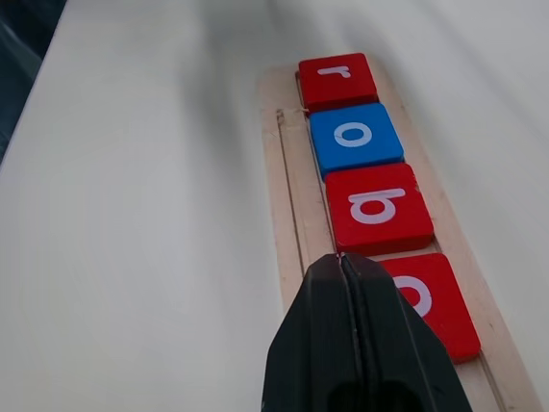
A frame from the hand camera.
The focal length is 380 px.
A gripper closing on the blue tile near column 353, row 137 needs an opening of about 3.1 cm.
